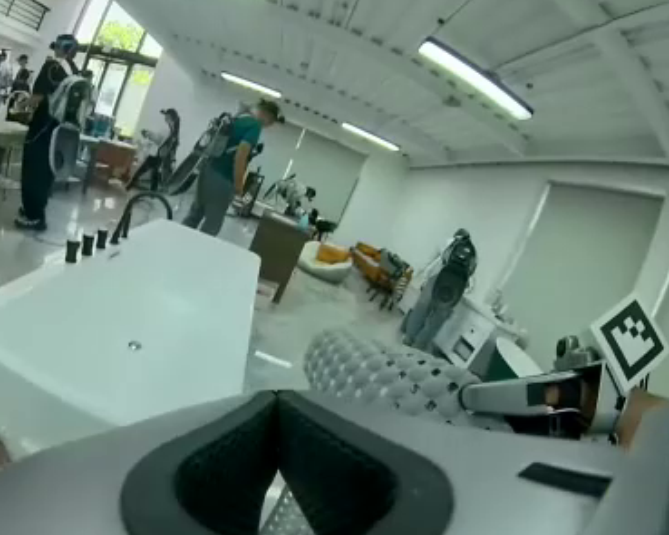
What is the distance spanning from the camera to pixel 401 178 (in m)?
5.93

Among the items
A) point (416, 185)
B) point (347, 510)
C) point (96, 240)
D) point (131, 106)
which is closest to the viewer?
point (347, 510)

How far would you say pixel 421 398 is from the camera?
0.837ft

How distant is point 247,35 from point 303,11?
1316 mm

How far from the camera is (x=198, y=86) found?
4237 millimetres

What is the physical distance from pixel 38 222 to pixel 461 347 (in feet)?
14.80

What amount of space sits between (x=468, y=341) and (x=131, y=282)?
322.6cm

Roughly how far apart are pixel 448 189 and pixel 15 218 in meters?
6.06

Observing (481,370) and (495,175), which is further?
(495,175)

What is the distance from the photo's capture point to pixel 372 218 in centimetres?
607.6

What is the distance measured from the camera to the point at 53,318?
48.5cm

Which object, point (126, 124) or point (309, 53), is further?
point (126, 124)

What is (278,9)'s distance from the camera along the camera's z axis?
2233 mm

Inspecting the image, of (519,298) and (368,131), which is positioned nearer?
(519,298)

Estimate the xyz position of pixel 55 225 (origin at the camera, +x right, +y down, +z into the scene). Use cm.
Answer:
(-253.6, -39.2, 169.8)

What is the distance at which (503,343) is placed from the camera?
2574mm

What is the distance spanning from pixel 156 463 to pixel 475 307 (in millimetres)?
3458

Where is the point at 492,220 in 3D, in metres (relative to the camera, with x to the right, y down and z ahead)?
(2.328, -0.668, 3.905)

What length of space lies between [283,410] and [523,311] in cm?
381.4

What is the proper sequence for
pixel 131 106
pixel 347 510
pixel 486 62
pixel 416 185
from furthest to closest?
pixel 416 185 > pixel 131 106 > pixel 486 62 > pixel 347 510

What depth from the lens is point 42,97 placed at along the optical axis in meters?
1.14

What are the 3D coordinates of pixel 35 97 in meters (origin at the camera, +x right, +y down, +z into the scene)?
(-2.230, -1.377, 1.111)

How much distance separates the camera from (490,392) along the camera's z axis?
8.99 inches
